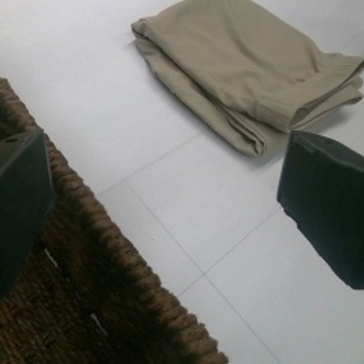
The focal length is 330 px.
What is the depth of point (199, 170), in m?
0.273
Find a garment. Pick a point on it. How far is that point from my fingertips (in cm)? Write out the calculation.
Where the fingertips would meet: pixel (157, 167), depth ~ 10.8 cm
Garment: pixel (252, 69), depth ~ 31.3 cm
Forward = object depth - fingertip depth = 31.3 - 10.8 = 20.5 cm
Right of the fingertips ~ 10.0 cm
Down from the fingertips ~ -10.3 cm
Distance = sqrt(forward**2 + right**2 + down**2) = sqrt(20.5**2 + 10.0**2 + (-10.3)**2) = 25.0 cm
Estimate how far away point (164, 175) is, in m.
0.266
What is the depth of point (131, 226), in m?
0.239
